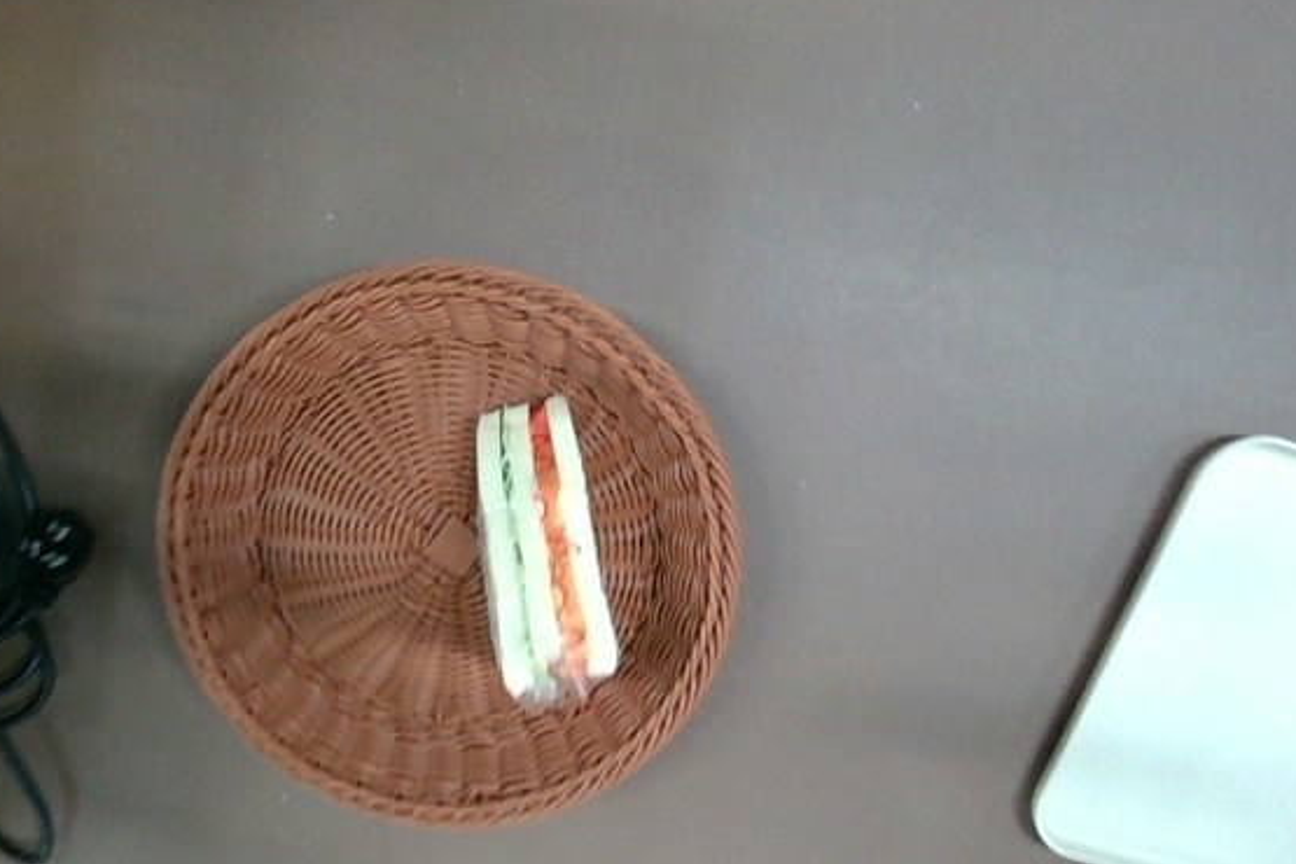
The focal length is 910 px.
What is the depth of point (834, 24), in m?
0.44
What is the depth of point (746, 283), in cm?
46.8
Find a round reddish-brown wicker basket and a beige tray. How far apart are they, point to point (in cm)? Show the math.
Round reddish-brown wicker basket: pixel (283, 573), depth ≈ 49.1 cm
Beige tray: pixel (1217, 685), depth ≈ 52.0 cm
Difference across the image ≈ 53.4 cm
Depth difference = 52.0 - 49.1 = 2.9 cm
Straight-line distance = √(difference across the image² + depth difference²) = √(53.4² + 2.9²) = 53.5 cm
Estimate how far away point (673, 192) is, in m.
0.46
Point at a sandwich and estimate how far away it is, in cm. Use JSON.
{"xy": [547, 554], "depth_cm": 40.8}
